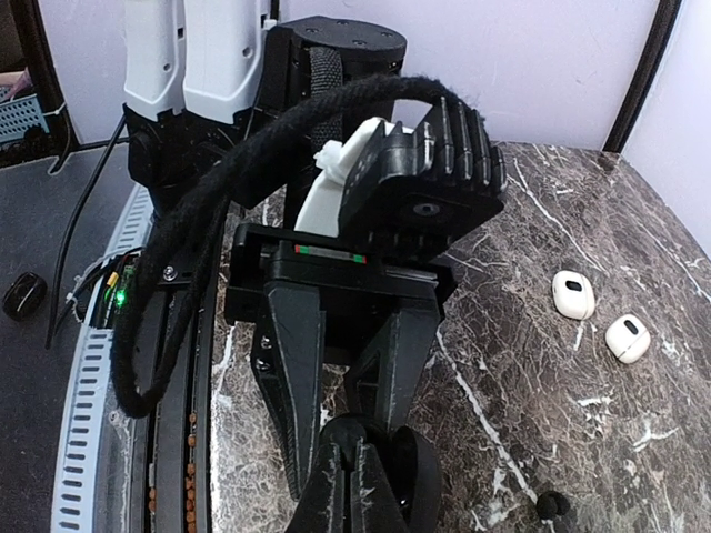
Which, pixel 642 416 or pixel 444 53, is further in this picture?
pixel 444 53

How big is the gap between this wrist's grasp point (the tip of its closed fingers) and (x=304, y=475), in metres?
0.032

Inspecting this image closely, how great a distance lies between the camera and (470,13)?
17.54 inches

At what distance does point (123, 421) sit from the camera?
238 millimetres

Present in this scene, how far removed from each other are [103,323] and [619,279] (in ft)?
1.797

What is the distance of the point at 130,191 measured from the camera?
0.417 meters

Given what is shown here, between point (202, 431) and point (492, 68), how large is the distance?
61.0 cm

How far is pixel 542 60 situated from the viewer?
0.506m

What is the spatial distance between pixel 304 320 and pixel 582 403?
0.276 meters

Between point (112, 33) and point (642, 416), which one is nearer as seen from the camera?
point (642, 416)

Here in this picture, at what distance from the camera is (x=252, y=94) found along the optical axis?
19.8 centimetres

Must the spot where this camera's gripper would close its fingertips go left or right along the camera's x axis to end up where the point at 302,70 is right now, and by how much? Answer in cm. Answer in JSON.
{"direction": "left", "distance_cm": 2.0}

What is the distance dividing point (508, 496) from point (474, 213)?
7.2cm

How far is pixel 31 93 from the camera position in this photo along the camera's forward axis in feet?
1.448

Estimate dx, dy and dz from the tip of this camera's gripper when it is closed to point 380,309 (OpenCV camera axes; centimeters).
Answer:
(1.4, -3.5, 6.1)

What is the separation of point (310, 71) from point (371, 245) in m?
0.098

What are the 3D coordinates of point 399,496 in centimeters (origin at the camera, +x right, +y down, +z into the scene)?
(1.7, 7.2, 10.4)

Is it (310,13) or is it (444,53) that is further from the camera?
(444,53)

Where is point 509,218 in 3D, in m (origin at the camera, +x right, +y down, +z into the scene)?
(0.196, -0.059, 0.424)

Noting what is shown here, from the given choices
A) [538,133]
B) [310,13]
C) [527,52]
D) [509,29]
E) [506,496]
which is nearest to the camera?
[506,496]

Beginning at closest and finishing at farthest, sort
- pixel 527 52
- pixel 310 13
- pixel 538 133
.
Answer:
pixel 310 13 → pixel 527 52 → pixel 538 133

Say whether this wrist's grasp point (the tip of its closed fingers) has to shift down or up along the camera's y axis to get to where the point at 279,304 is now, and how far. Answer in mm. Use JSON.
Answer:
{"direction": "up", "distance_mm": 39}

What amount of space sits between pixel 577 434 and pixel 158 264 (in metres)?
0.320

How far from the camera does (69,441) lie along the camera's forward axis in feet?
0.720

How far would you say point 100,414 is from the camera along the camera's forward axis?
239 mm

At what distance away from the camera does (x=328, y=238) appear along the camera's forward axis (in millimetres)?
158

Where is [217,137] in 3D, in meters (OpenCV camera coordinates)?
(-0.079, -0.080, 0.217)
